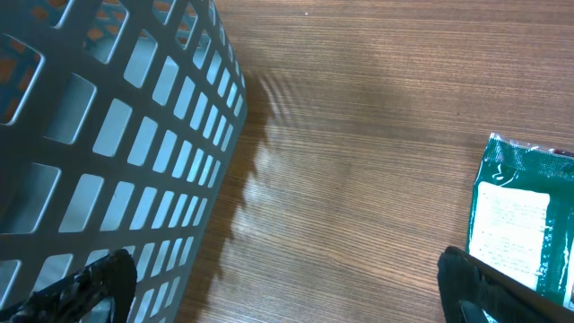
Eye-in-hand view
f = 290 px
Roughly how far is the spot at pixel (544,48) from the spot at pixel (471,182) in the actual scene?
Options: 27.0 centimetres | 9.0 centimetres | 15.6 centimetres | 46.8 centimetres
15.6 centimetres
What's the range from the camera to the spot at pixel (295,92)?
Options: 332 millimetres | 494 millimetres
332 millimetres
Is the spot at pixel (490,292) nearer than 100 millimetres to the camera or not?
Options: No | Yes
Yes
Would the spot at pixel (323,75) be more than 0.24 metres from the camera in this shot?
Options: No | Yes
Yes
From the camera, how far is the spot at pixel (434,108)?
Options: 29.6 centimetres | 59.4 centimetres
29.6 centimetres
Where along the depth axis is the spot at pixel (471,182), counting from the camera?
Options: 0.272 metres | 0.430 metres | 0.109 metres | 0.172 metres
0.272 metres
